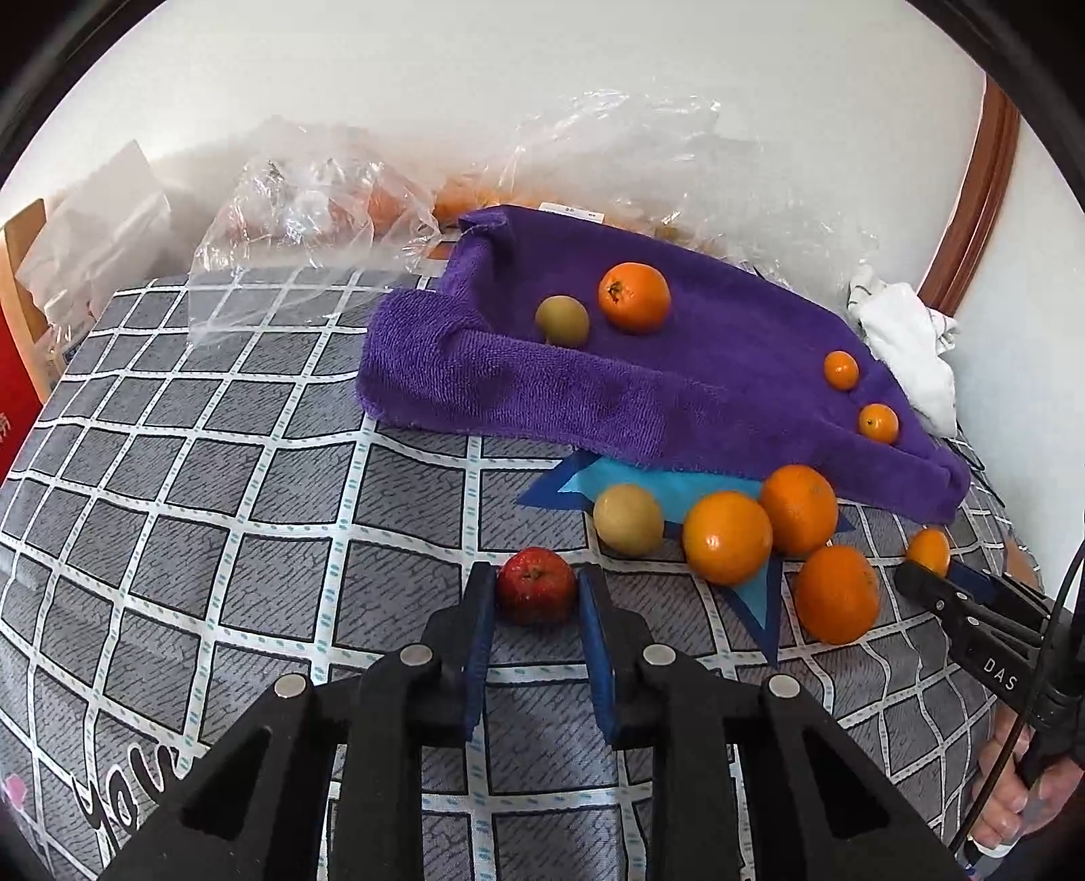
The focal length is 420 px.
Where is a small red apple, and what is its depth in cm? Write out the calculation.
Pixel: (536, 582)
Endpoints: (534, 547), (537, 624)
Size in the image = sqrt((537 - 534)^2 + (624 - 547)^2) = 77 px
True size: about 2.2 cm
Depth = focal length * true size / size in the image = 420 * 2.2 / 77 = 12.0 cm
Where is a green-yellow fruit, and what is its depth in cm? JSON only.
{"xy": [563, 319], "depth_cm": 19.4}
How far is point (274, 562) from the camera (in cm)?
11.1
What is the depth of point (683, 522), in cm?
14.3
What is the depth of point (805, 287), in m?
0.38
